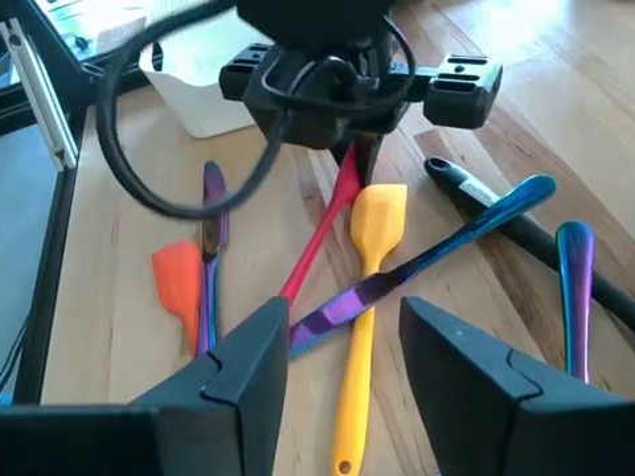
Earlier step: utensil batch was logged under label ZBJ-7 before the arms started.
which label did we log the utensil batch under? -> The utensil batch was logged under label ZBJ-7.
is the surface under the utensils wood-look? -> Yes, it has a light wood grain with some darker strips.
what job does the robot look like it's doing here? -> It looks like the robot arms are picking up or sorting kitchen utensils from a wooden surface.
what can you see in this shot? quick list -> Several colourful spatulas and shiny purple-blue utensils, a black-handled item, a white container, robot gripper parts and a cable, all on or over a wooden surface.
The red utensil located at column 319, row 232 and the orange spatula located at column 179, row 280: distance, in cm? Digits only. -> 11.0
